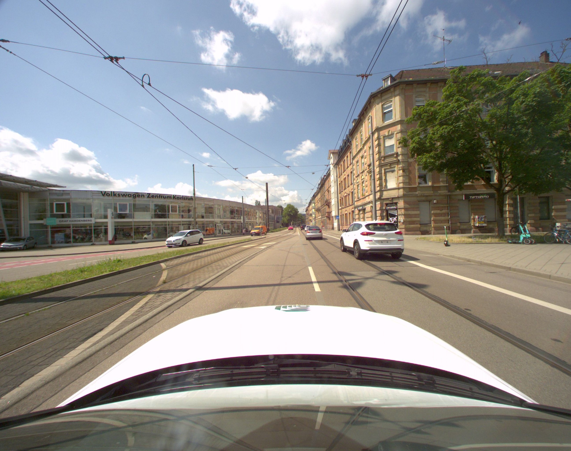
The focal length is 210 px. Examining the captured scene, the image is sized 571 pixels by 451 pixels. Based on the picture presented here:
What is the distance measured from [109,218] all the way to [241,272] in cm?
2995

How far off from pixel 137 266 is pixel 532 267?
13.2 meters

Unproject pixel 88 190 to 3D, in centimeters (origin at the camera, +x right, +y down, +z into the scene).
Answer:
(-2686, -442, 2858)

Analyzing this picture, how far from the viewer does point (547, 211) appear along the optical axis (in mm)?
21620

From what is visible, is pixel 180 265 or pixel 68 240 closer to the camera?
pixel 180 265

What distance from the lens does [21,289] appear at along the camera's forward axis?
541cm

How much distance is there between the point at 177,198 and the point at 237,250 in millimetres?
25956

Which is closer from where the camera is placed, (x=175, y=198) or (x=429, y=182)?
(x=429, y=182)

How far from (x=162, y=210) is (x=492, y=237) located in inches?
1752

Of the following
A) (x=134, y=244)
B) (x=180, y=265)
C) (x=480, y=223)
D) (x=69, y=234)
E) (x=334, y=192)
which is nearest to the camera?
(x=180, y=265)

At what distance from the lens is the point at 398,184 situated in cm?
2201

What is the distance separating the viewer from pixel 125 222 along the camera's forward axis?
1219 inches

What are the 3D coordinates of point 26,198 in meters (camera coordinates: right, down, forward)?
(-33.24, -3.24, 27.00)

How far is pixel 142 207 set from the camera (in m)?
34.4

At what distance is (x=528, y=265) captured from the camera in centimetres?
636

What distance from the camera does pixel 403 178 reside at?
21.7m

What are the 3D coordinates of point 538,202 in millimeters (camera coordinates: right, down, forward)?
(24947, -2128, 21420)

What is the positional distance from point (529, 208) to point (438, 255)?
21.3m

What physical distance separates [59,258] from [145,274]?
557 inches

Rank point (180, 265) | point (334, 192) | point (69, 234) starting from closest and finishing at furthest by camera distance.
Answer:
point (180, 265) < point (69, 234) < point (334, 192)

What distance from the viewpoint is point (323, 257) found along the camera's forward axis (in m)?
9.86

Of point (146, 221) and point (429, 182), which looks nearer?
point (429, 182)

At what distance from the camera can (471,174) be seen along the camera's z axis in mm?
14729
